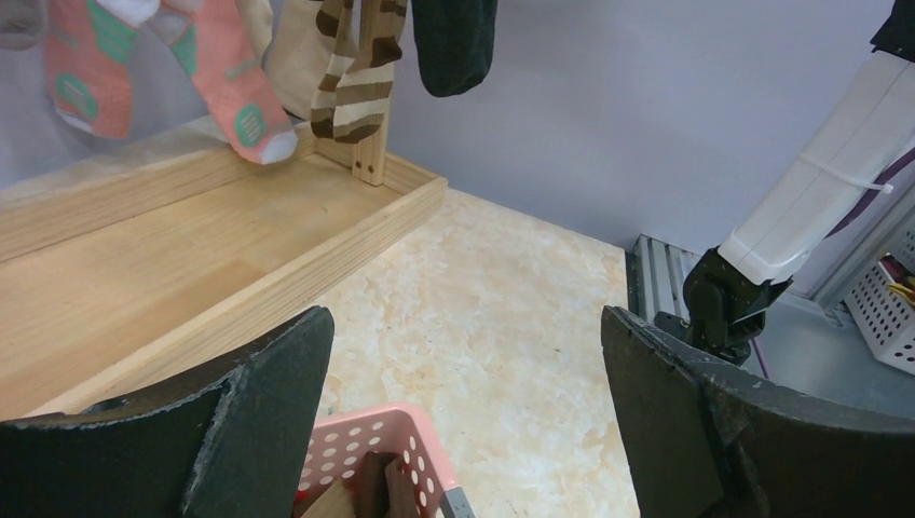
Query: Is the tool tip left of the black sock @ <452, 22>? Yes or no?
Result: No
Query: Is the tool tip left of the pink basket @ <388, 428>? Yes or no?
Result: No
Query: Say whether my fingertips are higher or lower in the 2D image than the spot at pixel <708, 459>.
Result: Higher
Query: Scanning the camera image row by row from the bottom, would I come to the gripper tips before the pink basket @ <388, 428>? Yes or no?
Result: No
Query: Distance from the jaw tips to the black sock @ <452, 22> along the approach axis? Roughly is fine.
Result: 29 cm
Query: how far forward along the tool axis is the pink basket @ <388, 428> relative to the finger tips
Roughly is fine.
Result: 3 cm
